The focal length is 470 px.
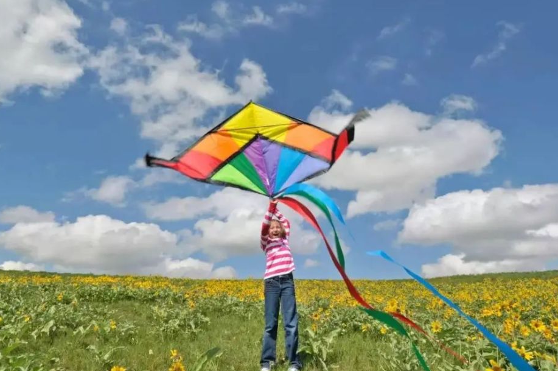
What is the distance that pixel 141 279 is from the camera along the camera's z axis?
27.2 m

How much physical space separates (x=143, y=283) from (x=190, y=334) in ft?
42.9

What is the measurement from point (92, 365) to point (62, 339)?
222 cm

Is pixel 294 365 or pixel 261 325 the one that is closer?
pixel 294 365

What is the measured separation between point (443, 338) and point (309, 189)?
4705mm

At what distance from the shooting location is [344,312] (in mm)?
10137

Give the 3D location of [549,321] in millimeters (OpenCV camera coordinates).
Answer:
(6068, 3041, 10577)

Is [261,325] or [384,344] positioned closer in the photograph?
[384,344]

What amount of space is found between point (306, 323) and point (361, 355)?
3196 mm

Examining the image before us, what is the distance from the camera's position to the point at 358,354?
7.10 metres

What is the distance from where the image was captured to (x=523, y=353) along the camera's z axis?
5.93 m

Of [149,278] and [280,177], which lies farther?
[149,278]

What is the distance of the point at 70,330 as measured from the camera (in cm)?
891

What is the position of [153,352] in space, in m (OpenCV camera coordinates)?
(-2.02, 2.67, 7.46)

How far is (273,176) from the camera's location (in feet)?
17.2

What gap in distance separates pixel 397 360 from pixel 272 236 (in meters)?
2.22

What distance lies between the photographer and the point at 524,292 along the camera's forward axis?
1697 centimetres

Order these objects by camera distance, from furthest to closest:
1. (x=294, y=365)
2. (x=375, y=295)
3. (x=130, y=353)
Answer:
(x=375, y=295) → (x=130, y=353) → (x=294, y=365)

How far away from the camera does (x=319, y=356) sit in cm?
685

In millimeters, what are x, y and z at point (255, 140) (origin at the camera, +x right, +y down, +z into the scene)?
(-266, -504, 5246)

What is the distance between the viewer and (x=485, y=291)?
59.8ft

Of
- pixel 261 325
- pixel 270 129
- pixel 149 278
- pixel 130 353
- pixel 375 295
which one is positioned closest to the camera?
pixel 270 129

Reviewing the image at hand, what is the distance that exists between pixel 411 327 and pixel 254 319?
467 centimetres
